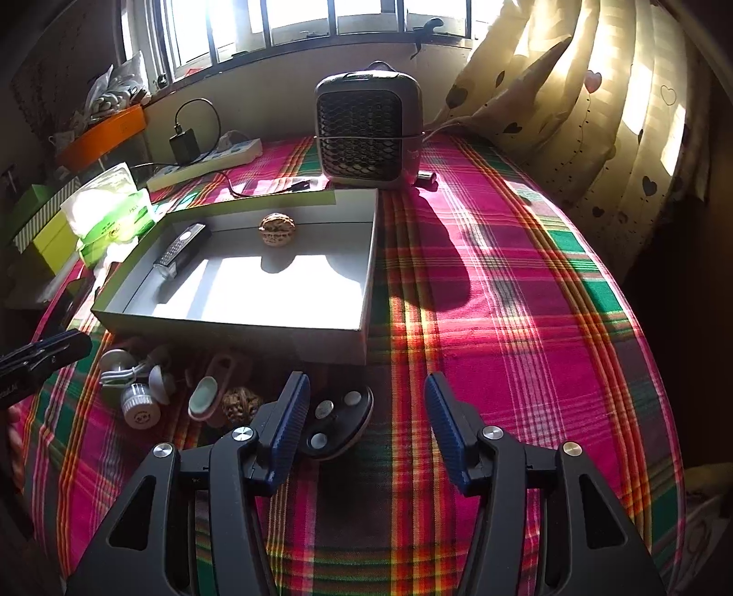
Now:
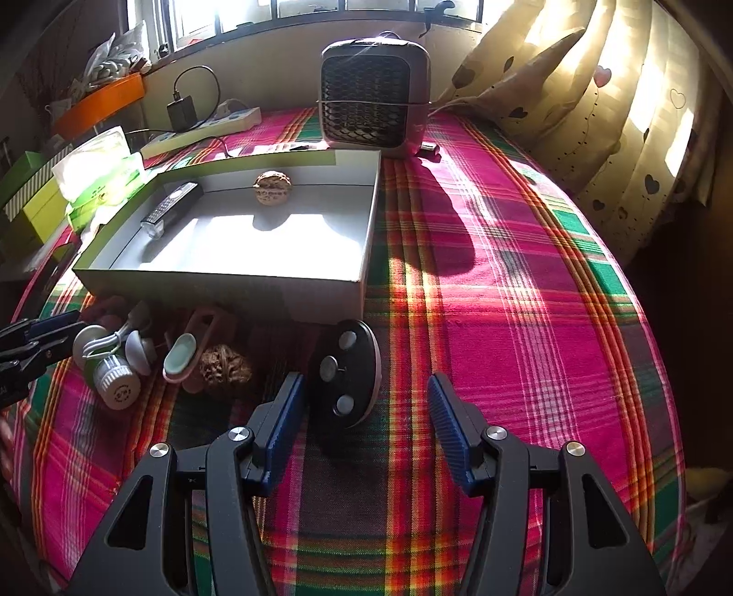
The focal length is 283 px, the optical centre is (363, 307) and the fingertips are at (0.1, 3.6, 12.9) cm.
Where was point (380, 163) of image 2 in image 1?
[377, 200]
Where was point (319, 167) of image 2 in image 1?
[320, 207]
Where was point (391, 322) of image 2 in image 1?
[392, 359]
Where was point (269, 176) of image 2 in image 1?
[273, 219]
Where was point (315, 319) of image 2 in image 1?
[323, 360]
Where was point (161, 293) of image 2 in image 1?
[178, 336]
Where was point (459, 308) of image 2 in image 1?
[455, 342]
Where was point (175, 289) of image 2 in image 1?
[192, 334]
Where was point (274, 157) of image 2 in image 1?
[276, 199]
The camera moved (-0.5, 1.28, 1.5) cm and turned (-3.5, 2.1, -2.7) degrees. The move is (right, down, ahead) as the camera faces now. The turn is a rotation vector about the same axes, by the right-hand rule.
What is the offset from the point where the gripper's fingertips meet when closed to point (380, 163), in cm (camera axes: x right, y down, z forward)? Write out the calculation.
Same point in image 1: (377, 200)
Lens distortion: too large to triangulate
Depth ≈ 20.0 cm
Right of the camera ≈ 1.3 cm
Down from the camera ≈ -11.3 cm
From the fingertips = (right, down, depth) − fingertips = (1.3, -11.3, 20.0) − (0.1, 3.6, 12.9) = (1.2, -14.9, 7.1) cm
Would closing now pinch that exact spot? no
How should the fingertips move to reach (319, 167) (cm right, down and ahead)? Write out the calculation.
Same point in image 1: (320, 207)
Lens distortion: too large to triangulate
Depth ≈ 21.6 cm
Right of the camera ≈ -3.8 cm
Down from the camera ≈ -11.8 cm
From the fingertips = (right, down, depth) − fingertips = (-3.8, -11.8, 21.6) − (0.1, 3.6, 12.9) = (-3.9, -15.4, 8.7) cm
Would closing now pinch that exact spot? no
